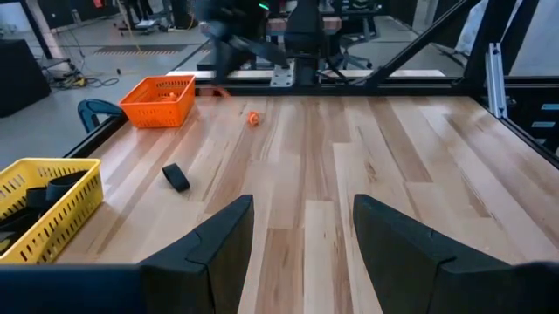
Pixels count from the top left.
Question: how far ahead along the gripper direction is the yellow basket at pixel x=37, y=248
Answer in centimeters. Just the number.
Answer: 13.3

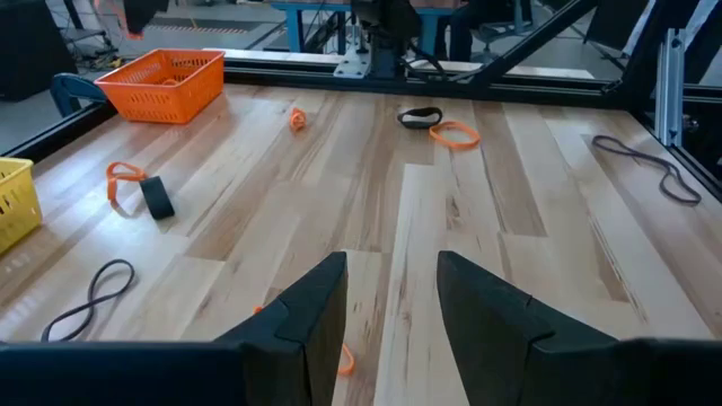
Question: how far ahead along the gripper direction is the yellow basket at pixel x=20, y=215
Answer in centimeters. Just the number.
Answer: 18.4

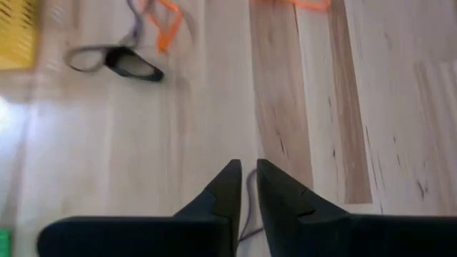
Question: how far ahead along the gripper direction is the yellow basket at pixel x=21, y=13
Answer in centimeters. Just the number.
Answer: 15.3

